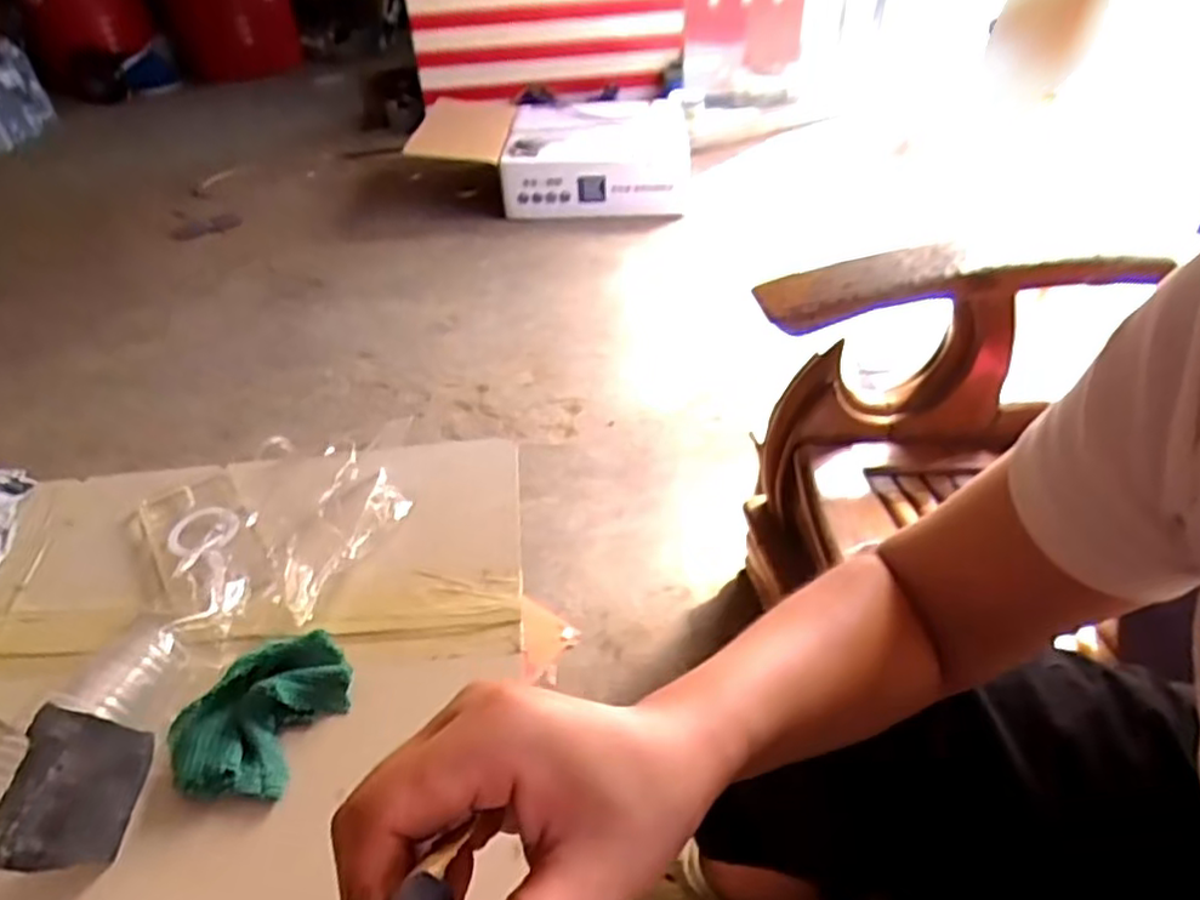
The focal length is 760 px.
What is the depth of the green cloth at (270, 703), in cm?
50.6
